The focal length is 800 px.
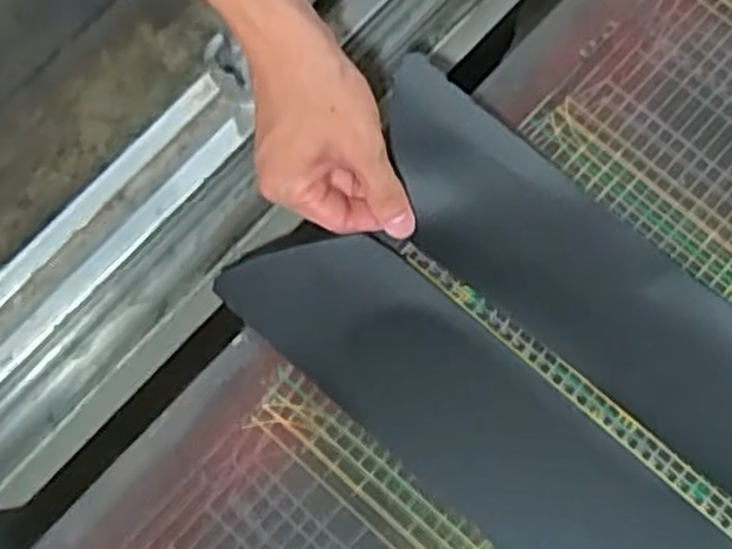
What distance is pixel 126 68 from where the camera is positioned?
1529 millimetres

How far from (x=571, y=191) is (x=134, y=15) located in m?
1.233

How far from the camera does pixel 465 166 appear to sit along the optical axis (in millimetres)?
502

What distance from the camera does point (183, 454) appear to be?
0.507 m

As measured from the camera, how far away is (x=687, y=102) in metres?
0.504

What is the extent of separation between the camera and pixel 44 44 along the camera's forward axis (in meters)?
1.586

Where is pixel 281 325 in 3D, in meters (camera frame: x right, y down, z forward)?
(-0.047, 0.032, 0.514)

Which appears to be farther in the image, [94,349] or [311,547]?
[94,349]

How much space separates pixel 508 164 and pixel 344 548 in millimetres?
252

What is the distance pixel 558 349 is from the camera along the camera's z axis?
0.474 meters

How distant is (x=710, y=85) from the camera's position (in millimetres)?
504

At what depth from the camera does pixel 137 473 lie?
0.517 m

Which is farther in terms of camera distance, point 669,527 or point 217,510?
point 217,510

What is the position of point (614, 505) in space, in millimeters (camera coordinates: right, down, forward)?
(145, 136, 443)

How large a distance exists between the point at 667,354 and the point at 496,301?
109 millimetres

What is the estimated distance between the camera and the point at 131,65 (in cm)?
153.0

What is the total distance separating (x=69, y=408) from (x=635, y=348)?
1.141 feet

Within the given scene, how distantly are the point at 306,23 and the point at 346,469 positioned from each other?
250 millimetres

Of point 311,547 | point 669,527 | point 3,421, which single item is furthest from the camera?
point 3,421

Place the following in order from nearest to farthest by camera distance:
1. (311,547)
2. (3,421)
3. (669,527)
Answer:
(669,527), (311,547), (3,421)

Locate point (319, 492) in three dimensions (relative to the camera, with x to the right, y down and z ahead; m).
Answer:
(-0.025, 0.130, 0.486)

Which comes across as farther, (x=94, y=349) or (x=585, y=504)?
(x=94, y=349)

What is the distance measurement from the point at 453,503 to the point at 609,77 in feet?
0.955
